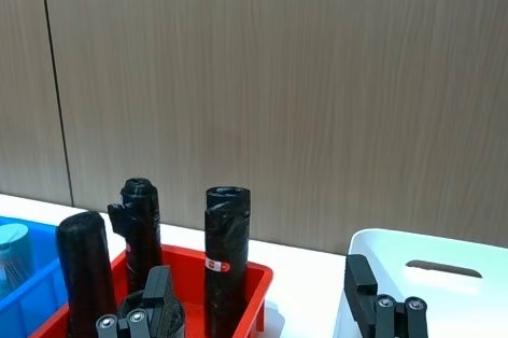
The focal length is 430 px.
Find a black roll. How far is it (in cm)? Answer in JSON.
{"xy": [80, 236], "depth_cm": 35.6}
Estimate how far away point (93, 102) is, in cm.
67.1
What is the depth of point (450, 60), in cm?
50.1
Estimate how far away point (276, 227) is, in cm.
64.1
